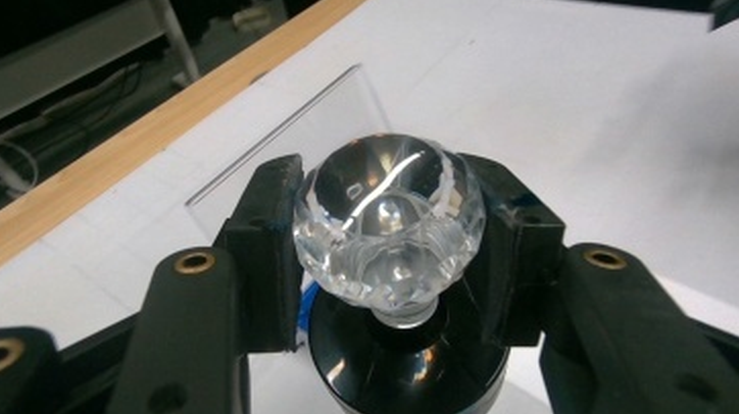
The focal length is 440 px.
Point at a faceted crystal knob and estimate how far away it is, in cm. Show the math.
Pixel: (388, 207)
Opposite edges: (343, 298), (432, 142)
Apparent size = √((432 − 343)² + (298 − 142)²) = 180 px
Real size ≈ 4.0 cm
Depth = focal length × real size / apparent size = 440 × 4.0 / 180 = 9.8 cm
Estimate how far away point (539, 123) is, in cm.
35.5
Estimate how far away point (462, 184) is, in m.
0.093
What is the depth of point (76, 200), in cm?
38.8
